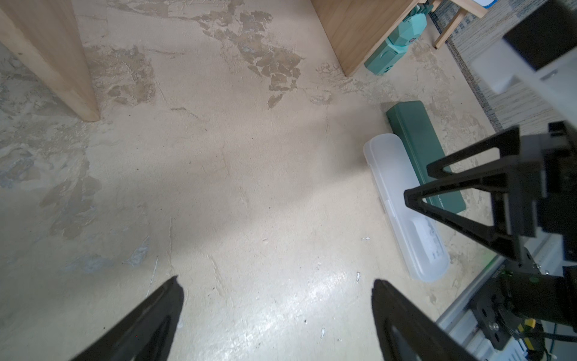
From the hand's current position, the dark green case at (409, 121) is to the right.
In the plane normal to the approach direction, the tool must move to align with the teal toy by 19.4 cm right and 11.1 cm up.
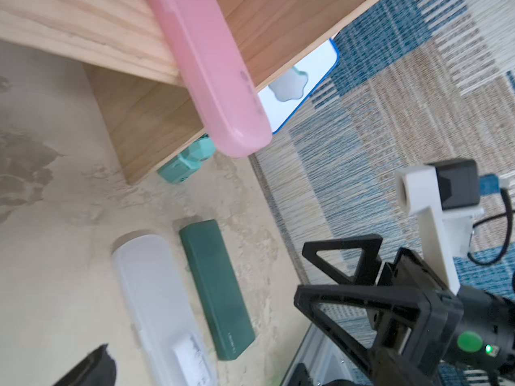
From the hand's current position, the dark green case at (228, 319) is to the left.
